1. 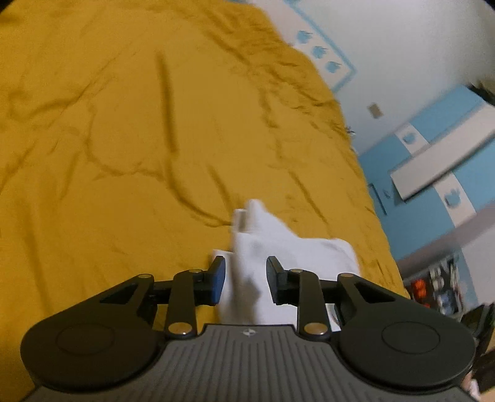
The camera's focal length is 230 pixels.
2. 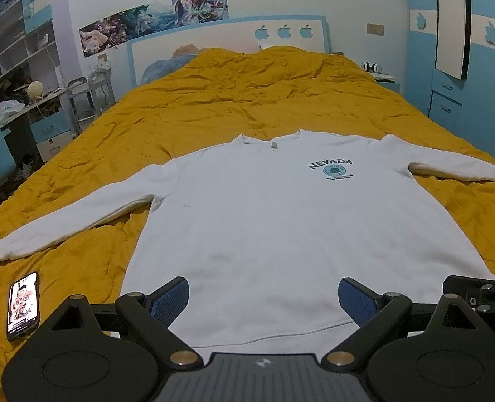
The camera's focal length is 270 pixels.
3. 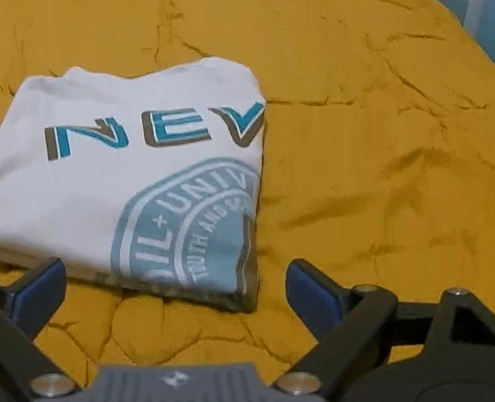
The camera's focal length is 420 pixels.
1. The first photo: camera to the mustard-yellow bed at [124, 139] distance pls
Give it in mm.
about 198 millimetres
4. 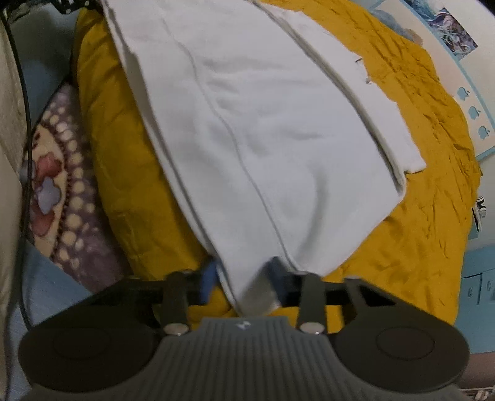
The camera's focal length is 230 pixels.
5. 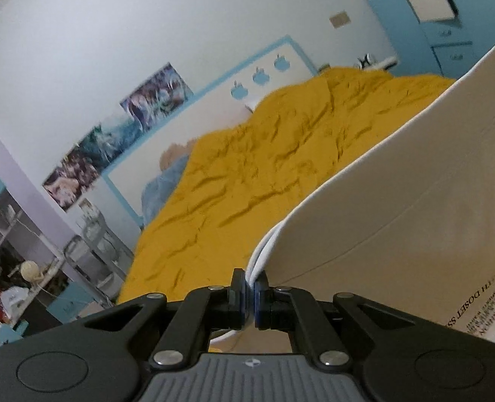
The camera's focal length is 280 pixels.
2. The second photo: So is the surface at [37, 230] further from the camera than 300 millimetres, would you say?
yes
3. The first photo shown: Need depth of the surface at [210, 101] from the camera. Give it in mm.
about 367 millimetres
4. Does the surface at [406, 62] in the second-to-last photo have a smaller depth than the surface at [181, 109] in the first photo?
no
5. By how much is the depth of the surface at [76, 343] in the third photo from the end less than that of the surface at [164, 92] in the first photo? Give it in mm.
87 millimetres
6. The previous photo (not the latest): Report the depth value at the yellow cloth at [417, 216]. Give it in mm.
about 336 millimetres
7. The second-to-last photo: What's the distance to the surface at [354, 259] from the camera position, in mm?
about 214 millimetres
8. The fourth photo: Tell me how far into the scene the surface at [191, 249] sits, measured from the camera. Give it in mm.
about 141 millimetres
